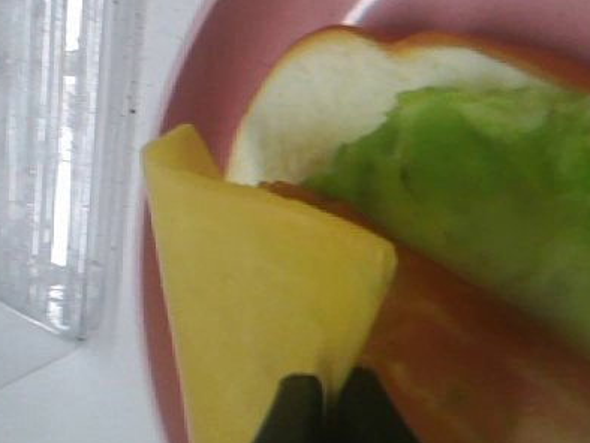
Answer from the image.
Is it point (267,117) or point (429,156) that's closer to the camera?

Comparing point (267,117) with point (429,156), the nearer to the camera is point (429,156).

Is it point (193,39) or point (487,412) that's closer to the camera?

Comparing point (193,39) with point (487,412), the nearer to the camera is point (487,412).

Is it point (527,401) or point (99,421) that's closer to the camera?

Comparing point (527,401) with point (99,421), the nearer to the camera is point (527,401).

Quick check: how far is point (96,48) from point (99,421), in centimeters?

Taking depth into account, point (96,48) and point (99,421) are 13.4 centimeters apart.

